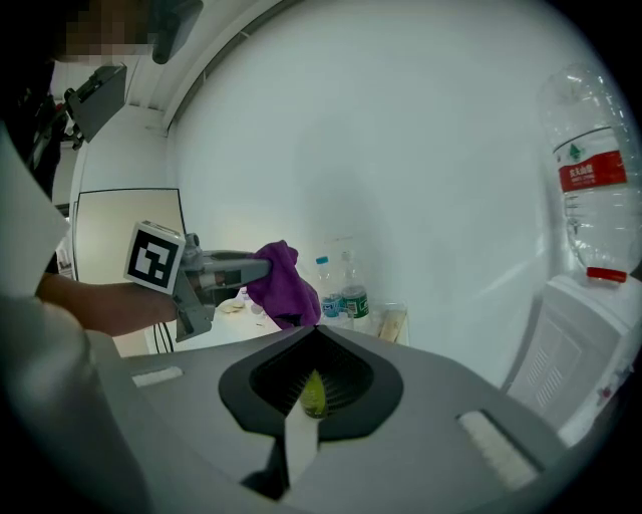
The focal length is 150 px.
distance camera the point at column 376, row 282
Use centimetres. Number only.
44
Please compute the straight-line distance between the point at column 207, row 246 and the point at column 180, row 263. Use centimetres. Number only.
94
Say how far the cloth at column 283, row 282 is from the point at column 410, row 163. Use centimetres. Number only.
44
